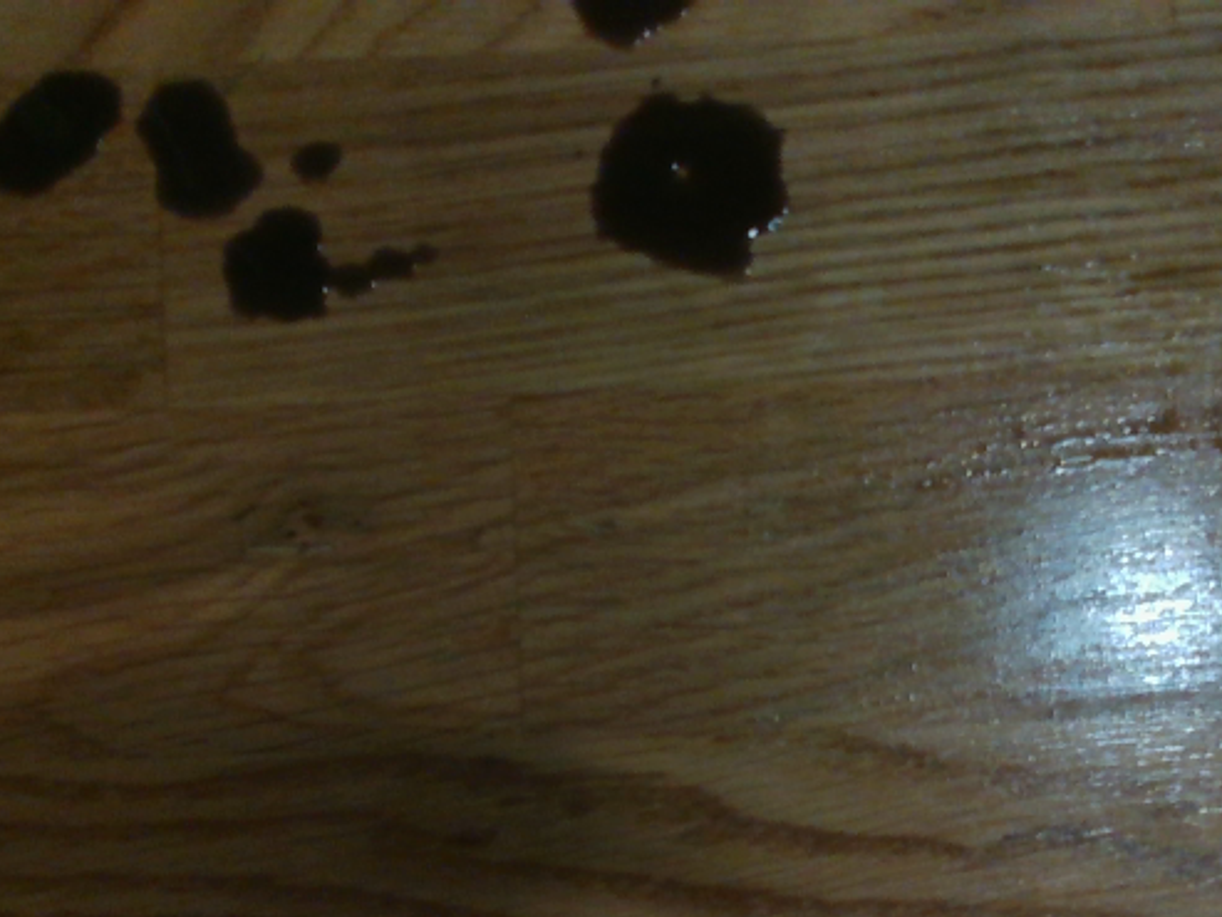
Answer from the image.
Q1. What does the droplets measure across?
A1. About 2.8 cm.

